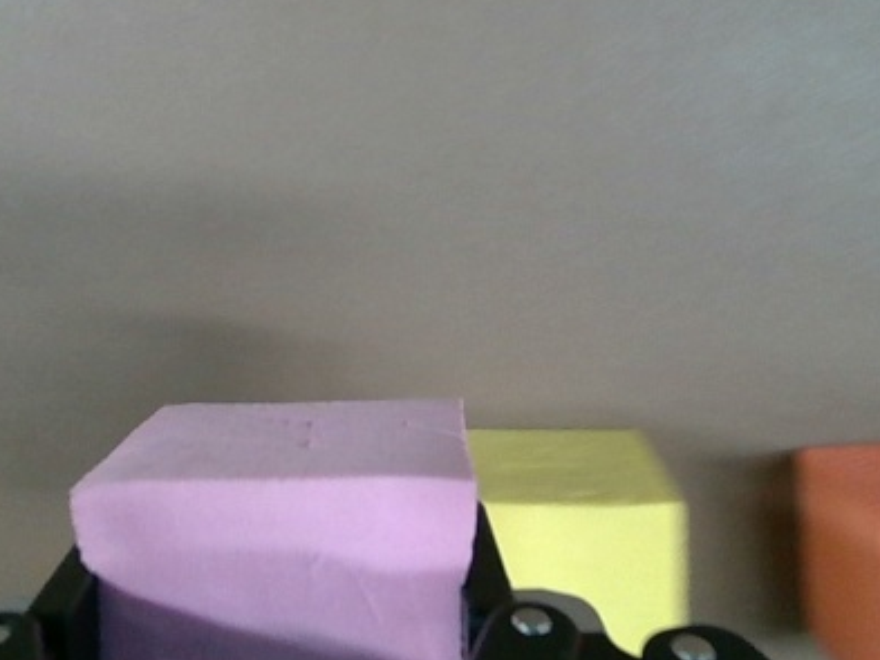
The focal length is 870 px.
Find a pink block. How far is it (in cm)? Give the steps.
Position in the image: (281, 547)
Edge pixels: (104, 579), (462, 579)
Apparent size = 462 - 104 = 358 px
Physical size ~ 5.2 cm
Distance = focal length * physical size / apparent size = 870 * 5.2 / 358 = 12.6 cm
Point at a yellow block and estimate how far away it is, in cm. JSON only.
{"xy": [583, 502], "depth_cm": 22.6}
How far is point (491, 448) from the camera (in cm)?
26.6
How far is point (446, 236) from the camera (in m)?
0.281
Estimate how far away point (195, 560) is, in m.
0.124
